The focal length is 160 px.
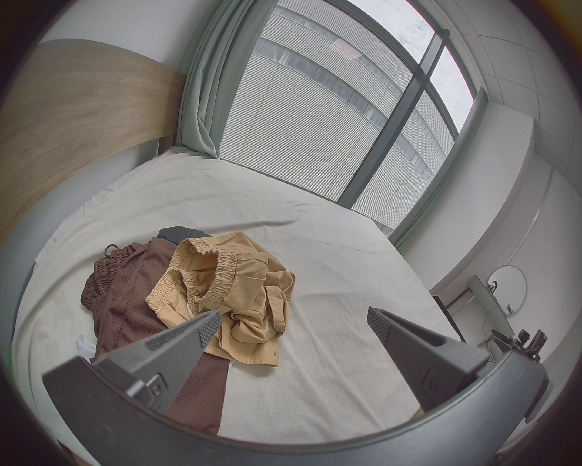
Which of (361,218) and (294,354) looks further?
(361,218)

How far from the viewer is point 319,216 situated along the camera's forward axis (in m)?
0.976

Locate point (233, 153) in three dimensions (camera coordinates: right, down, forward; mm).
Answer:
(-417, -601, 1060)

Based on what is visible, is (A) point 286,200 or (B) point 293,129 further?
(B) point 293,129

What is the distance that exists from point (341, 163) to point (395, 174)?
65.4 cm

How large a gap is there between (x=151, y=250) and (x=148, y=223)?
0.539 ft

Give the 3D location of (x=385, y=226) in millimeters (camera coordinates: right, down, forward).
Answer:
(1249, -91, 1847)

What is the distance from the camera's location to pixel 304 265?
1.783 ft

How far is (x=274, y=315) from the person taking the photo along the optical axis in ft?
0.948

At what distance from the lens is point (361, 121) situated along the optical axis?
111.2 centimetres

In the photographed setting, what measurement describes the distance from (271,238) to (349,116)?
1244 millimetres

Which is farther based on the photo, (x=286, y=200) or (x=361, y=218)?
(x=361, y=218)

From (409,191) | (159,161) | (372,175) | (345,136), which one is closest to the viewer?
(159,161)

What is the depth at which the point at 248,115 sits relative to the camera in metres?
0.921

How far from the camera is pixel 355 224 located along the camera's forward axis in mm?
1217

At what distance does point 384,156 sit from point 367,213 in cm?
64.0

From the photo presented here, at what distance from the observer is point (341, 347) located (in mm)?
350

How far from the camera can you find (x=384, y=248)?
113.4cm

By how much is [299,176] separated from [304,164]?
0.106 m

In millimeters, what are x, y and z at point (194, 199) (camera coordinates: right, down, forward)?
(-359, -128, 530)

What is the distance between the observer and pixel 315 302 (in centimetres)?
43.8

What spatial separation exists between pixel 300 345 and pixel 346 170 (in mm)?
1476

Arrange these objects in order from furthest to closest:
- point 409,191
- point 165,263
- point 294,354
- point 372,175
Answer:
point 409,191 → point 372,175 → point 294,354 → point 165,263
